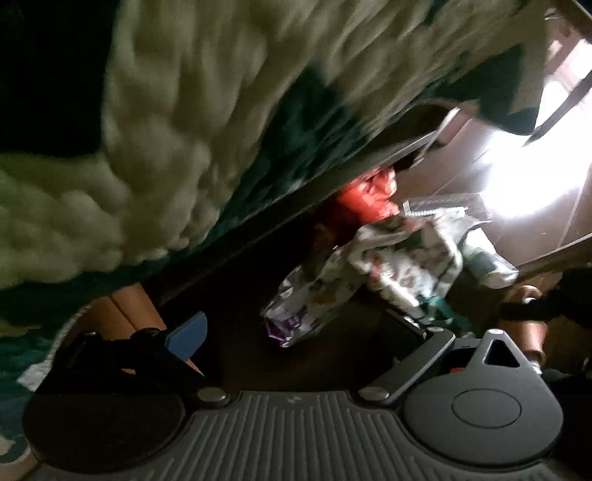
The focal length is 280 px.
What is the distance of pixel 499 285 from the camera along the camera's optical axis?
35.2 centimetres

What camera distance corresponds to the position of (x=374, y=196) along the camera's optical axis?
1.297 ft

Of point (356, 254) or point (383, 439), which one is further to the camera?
point (356, 254)

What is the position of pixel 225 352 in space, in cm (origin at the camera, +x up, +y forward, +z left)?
(-13.9, 33.6, 8.8)

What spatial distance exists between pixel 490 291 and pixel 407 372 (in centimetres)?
43.0

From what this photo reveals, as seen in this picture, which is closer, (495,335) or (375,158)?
(495,335)

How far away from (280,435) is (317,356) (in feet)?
1.016

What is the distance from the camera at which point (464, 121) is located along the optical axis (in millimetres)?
388

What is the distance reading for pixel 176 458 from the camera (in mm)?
37

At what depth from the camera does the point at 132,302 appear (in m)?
0.224

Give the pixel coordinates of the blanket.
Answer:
[185, 130]

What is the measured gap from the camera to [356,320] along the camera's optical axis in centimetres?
34.2

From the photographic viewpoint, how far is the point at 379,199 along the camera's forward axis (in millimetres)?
390

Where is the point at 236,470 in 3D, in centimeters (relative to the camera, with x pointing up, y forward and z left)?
(-4.0, 3.7, 1.0)

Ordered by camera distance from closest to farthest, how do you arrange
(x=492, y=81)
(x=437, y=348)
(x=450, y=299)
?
(x=437, y=348)
(x=492, y=81)
(x=450, y=299)

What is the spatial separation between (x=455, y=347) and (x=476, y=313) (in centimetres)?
38.6

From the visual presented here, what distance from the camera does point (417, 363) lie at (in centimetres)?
7.1

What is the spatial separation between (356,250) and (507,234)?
0.348 meters
